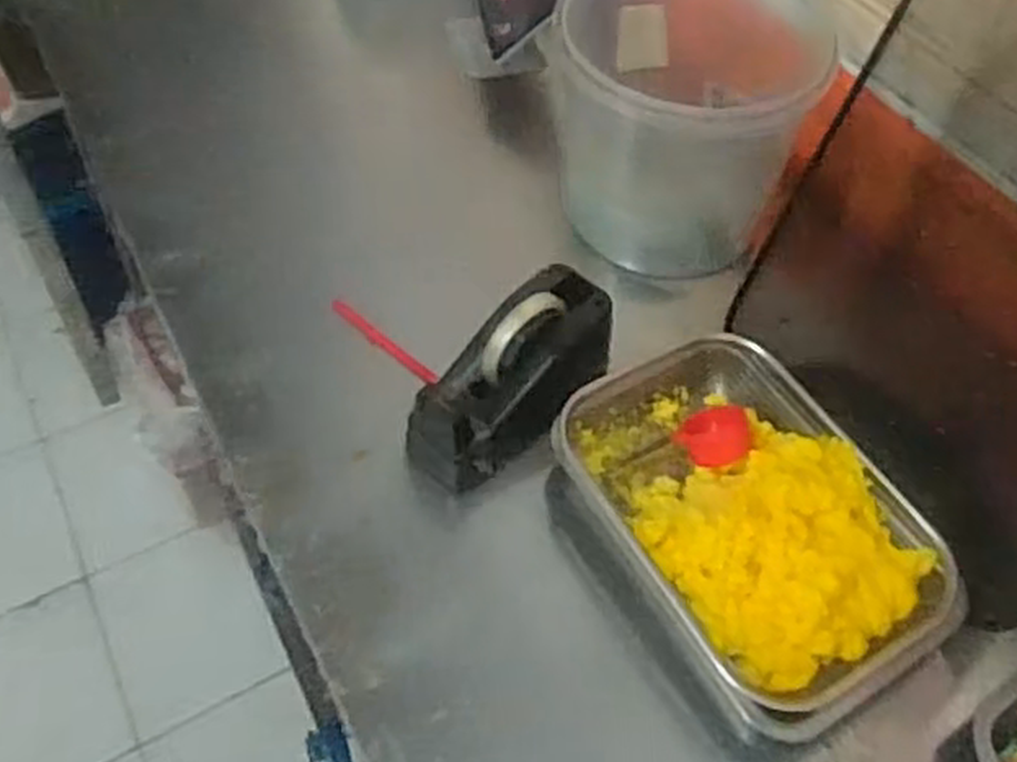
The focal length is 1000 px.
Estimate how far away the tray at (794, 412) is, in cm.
79.5
